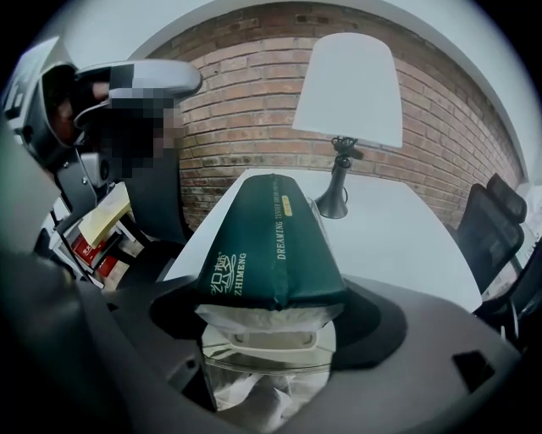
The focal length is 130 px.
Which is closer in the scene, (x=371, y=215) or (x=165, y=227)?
(x=371, y=215)

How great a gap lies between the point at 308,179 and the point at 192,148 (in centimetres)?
58.7

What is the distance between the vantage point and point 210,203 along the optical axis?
77.9 centimetres

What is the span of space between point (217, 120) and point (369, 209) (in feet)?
2.187

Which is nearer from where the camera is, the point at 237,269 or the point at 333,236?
the point at 237,269

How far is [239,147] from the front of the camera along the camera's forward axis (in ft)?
1.725

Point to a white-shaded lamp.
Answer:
(347,86)

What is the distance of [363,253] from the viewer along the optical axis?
0.227 m

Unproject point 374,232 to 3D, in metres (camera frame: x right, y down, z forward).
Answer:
(0.249, 0.045, 0.264)

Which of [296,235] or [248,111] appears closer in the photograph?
[296,235]

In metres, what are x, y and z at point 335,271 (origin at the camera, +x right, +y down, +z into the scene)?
(0.050, 0.045, 0.090)

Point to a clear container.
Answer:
(267, 360)

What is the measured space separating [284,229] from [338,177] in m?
0.231

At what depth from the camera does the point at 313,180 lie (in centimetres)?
46.5

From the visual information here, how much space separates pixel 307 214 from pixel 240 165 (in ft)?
1.797

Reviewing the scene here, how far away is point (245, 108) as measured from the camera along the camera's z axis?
16.42 inches

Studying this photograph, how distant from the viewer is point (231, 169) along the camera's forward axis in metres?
0.602

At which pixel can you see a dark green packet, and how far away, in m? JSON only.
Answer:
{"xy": [274, 245], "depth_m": 0.104}

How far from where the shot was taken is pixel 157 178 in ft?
1.161

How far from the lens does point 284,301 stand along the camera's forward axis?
7.4 centimetres
